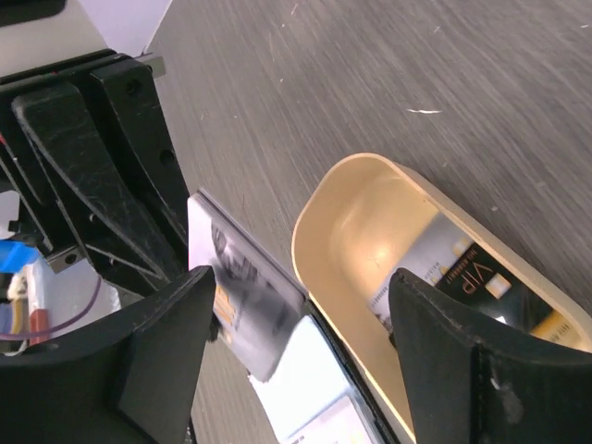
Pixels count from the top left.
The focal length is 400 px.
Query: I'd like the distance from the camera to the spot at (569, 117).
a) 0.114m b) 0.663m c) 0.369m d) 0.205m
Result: d)
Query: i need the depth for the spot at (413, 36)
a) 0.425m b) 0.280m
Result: b)
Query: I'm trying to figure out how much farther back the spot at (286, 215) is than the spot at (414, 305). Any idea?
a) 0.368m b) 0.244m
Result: b)
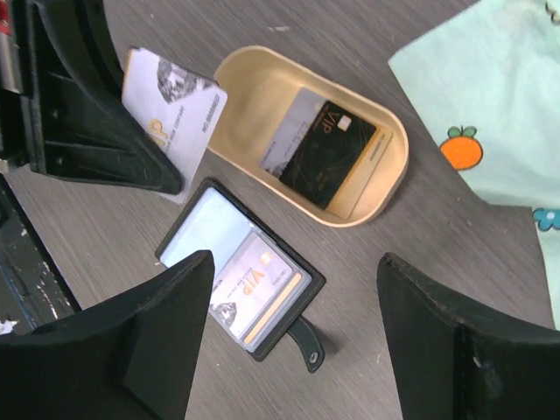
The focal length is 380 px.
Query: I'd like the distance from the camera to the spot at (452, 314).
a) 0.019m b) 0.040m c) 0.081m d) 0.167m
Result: c)
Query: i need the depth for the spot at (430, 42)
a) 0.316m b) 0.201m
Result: a)
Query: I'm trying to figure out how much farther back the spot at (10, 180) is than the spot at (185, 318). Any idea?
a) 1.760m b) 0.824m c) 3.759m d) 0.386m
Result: d)
